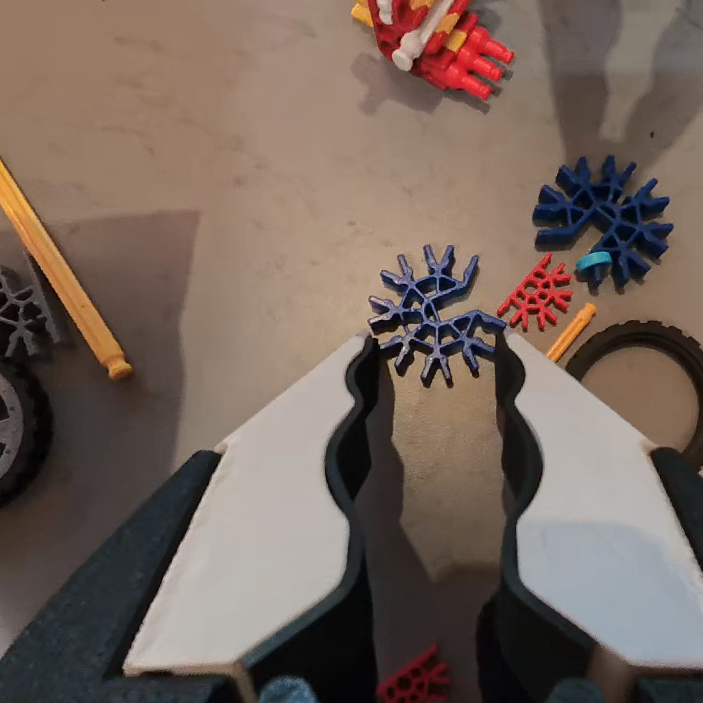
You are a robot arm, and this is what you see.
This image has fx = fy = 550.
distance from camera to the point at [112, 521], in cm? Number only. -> 16.0
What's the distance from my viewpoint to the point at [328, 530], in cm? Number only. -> 7.8
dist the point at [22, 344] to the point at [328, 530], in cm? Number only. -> 13.0
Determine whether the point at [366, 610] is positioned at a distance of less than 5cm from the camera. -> Nope
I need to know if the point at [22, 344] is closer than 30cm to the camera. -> Yep
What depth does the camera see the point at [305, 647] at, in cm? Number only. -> 6.6
